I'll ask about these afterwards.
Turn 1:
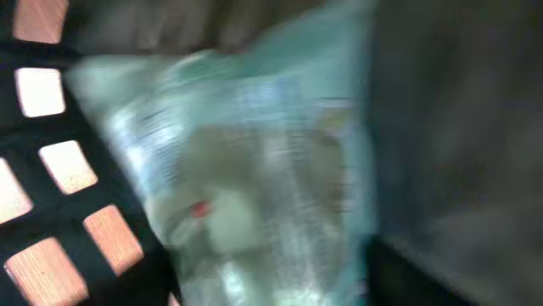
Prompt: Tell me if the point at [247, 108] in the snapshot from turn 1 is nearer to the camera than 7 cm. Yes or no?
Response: No

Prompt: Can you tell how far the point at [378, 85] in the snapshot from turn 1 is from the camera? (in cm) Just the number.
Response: 10.4

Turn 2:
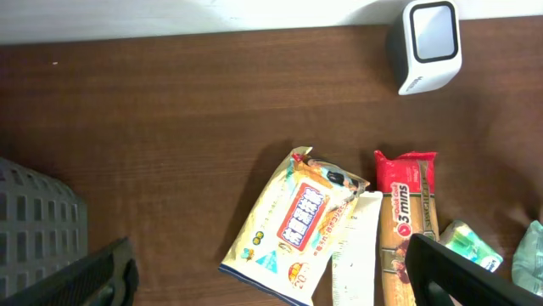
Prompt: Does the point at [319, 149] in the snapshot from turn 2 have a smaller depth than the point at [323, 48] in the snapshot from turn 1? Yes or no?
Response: No

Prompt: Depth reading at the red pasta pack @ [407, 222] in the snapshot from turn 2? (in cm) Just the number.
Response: 38.1

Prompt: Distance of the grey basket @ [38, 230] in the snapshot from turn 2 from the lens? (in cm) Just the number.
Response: 28.6

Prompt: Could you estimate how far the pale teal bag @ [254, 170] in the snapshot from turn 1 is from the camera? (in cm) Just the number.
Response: 9.8

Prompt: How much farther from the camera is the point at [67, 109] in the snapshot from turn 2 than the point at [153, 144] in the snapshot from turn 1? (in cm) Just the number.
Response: 33.3

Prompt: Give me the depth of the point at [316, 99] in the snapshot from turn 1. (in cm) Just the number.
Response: 10.0

